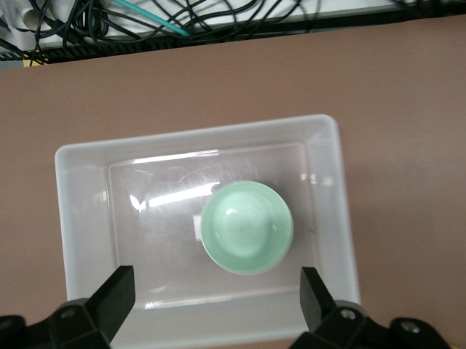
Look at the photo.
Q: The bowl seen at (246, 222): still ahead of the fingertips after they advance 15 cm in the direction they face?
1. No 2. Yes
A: 2.
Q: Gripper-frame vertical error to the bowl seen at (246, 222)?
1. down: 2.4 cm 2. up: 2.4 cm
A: 1.
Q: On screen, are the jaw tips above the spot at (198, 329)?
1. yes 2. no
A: 1.
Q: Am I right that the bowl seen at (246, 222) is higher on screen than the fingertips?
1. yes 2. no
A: 1.
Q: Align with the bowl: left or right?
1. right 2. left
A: 1.
